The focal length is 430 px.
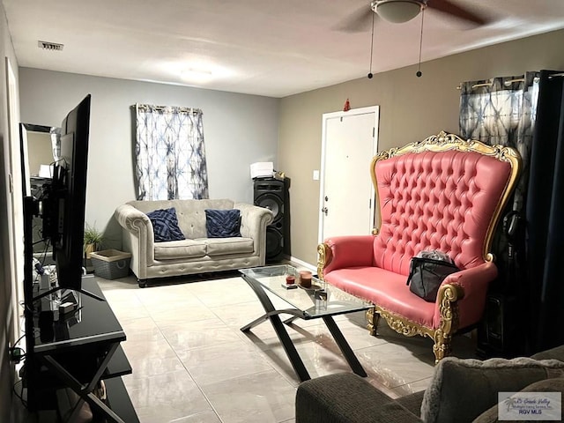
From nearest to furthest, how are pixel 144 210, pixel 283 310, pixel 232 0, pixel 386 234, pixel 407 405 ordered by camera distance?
pixel 407 405 < pixel 232 0 < pixel 283 310 < pixel 386 234 < pixel 144 210

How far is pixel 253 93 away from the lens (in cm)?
612

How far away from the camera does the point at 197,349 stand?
3225 millimetres

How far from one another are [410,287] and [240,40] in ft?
7.56

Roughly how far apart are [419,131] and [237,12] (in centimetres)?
210

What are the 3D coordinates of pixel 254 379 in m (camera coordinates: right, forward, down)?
(-0.18, 2.79, 1.08)

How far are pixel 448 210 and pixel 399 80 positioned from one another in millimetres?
1512

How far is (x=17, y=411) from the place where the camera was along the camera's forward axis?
2301mm

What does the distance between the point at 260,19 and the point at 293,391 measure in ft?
7.86

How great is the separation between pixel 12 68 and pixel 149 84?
1960mm

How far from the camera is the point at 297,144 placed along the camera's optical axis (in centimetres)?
602

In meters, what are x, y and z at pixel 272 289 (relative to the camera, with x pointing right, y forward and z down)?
(-0.07, 3.15, 0.57)

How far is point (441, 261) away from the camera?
3170 mm

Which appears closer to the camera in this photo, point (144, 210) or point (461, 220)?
point (461, 220)

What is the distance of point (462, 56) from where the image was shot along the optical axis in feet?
11.9

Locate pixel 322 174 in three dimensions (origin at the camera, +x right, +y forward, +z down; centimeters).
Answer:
(51, 548, -47)

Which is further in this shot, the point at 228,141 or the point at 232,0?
the point at 228,141

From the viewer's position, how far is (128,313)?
3.95m

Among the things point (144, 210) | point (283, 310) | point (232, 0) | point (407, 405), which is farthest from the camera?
point (144, 210)

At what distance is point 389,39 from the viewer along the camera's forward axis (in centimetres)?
326

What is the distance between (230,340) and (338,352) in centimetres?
85

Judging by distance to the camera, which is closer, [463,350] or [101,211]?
[463,350]

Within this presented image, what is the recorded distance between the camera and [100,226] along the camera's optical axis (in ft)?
17.7
